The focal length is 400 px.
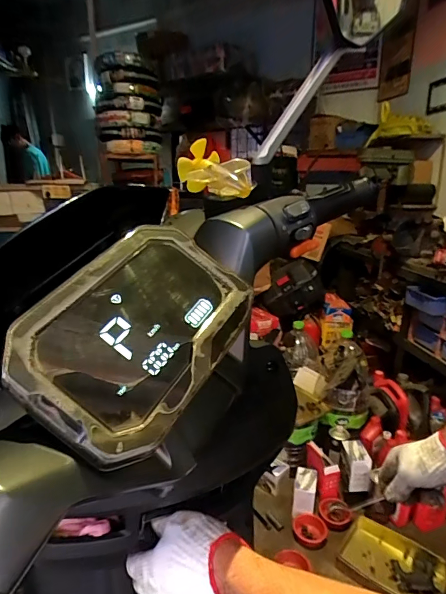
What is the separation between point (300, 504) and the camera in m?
1.584

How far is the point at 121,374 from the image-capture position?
0.251 meters

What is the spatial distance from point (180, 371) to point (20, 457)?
10.2 cm

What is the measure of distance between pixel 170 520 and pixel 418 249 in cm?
216.5

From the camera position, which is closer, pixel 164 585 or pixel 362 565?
pixel 164 585

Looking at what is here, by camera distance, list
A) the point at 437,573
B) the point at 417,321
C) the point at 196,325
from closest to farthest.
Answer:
the point at 196,325
the point at 437,573
the point at 417,321

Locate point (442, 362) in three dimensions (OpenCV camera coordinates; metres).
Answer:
(1.091, 0.327, 1.981)

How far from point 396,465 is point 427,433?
180.3 cm

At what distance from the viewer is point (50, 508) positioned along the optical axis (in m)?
0.204

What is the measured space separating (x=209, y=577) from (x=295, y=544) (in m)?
1.387

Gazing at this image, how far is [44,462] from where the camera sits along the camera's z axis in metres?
0.216

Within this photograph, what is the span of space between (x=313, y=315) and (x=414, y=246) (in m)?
0.823

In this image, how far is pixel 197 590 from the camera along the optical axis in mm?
354

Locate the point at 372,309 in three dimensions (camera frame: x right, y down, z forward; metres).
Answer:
(0.956, 0.078, 2.551)

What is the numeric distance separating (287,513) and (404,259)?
1.454 metres

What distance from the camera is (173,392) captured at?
0.255 meters

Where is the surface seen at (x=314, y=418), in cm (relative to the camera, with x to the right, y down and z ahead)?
(41.0, 54.4, 178.1)

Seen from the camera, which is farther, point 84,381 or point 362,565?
point 362,565

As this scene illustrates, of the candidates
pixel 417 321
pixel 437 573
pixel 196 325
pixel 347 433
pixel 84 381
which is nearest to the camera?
pixel 84 381

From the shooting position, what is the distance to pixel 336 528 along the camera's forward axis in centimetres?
156.6

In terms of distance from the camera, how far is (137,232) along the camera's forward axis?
30.7 cm

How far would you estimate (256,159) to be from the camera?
0.386m

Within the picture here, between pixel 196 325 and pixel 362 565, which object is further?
pixel 362 565
